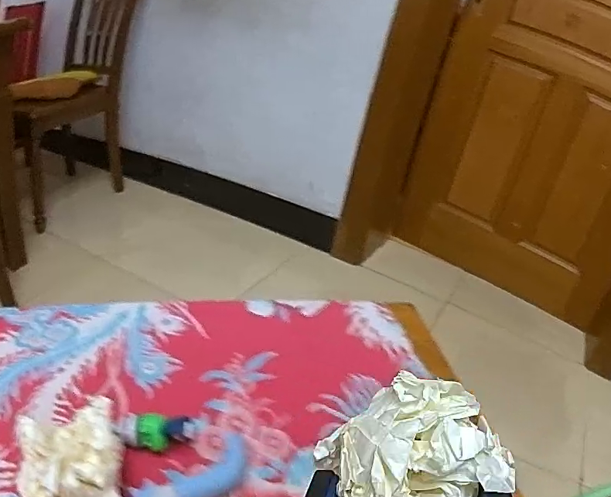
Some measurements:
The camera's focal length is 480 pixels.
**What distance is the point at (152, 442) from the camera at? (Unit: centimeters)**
24.2 centimeters

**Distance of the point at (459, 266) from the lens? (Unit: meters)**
1.622 meters

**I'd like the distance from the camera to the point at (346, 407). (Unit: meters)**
0.300 meters

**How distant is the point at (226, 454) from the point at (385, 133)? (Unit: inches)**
47.7 inches

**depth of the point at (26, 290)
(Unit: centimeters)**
124.9 centimeters

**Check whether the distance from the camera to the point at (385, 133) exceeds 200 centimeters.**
Nope

